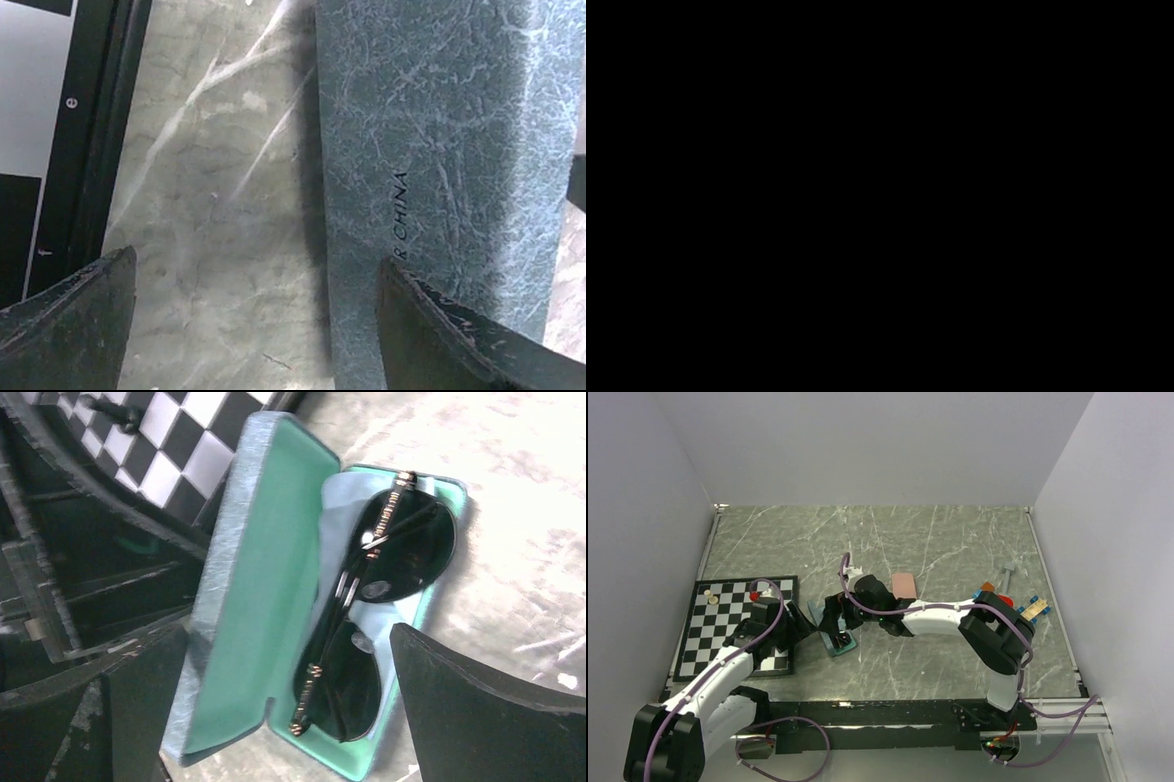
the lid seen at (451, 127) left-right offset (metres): 0.04 to the right
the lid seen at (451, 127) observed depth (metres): 0.12
